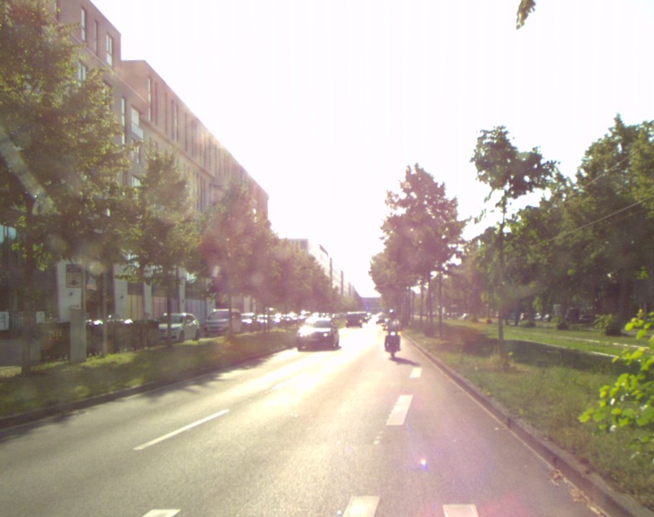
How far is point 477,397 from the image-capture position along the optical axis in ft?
32.2

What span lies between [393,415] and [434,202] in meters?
24.3

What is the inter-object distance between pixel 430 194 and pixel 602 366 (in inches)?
734

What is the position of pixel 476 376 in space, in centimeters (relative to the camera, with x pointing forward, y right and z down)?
(1179, 330, 256)

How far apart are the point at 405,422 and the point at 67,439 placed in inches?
201

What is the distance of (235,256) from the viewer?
3337cm

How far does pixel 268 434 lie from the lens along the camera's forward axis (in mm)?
8183

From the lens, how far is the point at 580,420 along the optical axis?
6.64m

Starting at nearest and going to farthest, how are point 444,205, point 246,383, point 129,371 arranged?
point 246,383 → point 129,371 → point 444,205

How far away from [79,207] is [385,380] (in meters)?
9.00

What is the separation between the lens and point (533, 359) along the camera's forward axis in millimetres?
17332

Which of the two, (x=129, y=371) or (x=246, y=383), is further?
(x=129, y=371)

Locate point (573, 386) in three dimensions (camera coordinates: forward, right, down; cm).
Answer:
(929, 432, 222)

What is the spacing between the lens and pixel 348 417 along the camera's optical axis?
9.08 meters

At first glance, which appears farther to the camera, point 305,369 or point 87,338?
point 87,338

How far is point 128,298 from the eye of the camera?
50988mm

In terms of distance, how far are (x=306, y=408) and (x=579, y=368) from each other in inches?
336

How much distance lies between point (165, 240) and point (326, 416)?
628 inches

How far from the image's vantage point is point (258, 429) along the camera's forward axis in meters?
8.62

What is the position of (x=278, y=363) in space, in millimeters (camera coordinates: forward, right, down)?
(20209, -1606, 3797)

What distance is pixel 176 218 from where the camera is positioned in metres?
24.8

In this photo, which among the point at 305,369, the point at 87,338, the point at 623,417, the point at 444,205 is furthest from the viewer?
the point at 444,205

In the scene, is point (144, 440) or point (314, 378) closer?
point (144, 440)
